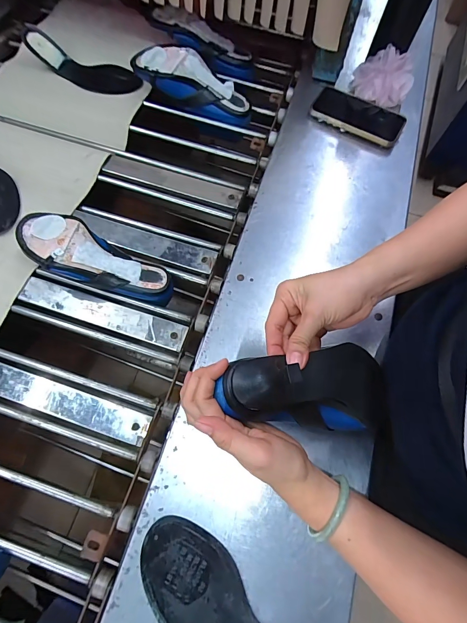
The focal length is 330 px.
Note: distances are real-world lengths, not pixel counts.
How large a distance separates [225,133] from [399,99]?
1.097ft

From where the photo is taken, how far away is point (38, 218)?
0.48 metres

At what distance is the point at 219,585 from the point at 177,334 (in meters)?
0.29

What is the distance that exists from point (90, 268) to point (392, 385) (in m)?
0.42

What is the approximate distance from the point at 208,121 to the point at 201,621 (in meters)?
0.76

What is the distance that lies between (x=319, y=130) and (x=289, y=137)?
2.51 inches

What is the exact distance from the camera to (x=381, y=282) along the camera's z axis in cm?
31.5

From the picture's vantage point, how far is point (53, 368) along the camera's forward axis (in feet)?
1.51

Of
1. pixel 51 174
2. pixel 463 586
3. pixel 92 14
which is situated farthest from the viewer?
pixel 92 14

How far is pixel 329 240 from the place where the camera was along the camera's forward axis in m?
0.52

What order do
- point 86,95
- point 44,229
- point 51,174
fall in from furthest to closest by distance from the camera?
point 86,95, point 51,174, point 44,229

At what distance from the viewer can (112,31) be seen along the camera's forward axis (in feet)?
2.43

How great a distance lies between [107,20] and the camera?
738 millimetres

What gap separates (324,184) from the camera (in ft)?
1.83

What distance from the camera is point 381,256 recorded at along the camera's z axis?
31.8 centimetres

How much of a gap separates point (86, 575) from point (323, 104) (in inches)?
30.80

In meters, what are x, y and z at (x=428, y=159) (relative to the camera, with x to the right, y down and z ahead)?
(0.891, -0.696, 1.507)

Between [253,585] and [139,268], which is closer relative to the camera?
[253,585]

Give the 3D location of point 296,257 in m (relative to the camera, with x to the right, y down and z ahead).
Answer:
(0.096, -0.083, 0.502)

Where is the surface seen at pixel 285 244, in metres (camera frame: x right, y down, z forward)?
(0.080, -0.104, 0.512)

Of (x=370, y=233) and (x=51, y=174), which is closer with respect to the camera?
(x=370, y=233)

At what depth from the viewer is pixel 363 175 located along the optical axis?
1.860ft

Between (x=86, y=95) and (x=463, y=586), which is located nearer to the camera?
(x=463, y=586)
